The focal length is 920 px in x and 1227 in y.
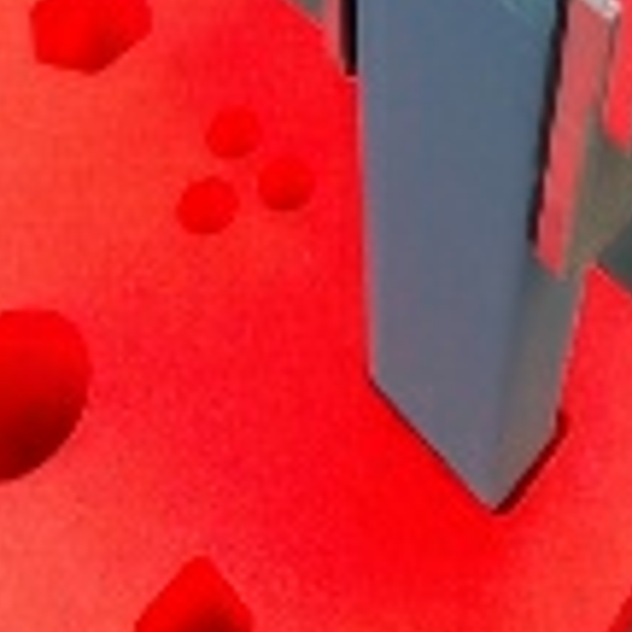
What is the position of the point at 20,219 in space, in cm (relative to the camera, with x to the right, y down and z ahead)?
(-7.2, -1.8, 23.3)

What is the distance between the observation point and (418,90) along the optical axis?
13.3 centimetres

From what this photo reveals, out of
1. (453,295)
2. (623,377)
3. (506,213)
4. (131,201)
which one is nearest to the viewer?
(506,213)

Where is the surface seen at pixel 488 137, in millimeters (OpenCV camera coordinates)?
(24, -18, 124)

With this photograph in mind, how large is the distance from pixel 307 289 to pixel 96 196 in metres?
0.058

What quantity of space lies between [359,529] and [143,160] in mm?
97

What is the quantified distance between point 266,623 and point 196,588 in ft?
0.061

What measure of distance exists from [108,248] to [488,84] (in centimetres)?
13.0

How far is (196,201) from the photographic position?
0.236 m

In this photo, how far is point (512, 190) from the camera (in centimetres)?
12.6

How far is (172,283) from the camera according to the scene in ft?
0.724

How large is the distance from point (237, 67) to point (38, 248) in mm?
65

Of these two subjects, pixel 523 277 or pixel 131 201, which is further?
pixel 131 201

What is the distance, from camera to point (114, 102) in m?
0.250

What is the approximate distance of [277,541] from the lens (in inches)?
7.41

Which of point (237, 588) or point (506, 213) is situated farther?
point (237, 588)

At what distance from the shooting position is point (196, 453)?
0.199 metres

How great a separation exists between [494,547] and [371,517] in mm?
25

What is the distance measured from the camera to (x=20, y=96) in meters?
0.254

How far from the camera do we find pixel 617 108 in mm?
105

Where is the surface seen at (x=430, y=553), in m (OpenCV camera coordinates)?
(0.023, 0.036, 0.184)

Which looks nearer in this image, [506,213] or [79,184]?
[506,213]

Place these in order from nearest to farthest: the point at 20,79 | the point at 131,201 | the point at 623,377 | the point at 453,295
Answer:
the point at 453,295 → the point at 623,377 → the point at 131,201 → the point at 20,79
